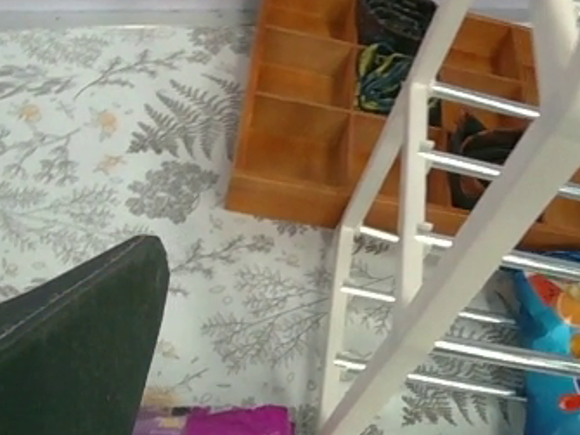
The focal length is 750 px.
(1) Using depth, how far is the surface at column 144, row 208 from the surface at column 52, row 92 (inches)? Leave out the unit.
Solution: 5.3
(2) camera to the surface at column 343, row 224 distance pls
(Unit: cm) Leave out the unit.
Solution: 57.4
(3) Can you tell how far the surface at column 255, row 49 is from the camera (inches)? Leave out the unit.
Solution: 25.3
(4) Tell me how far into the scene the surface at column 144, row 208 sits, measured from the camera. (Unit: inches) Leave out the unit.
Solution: 23.3
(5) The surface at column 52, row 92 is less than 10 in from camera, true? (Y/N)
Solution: N.
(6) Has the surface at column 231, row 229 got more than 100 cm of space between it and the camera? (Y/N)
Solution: N.
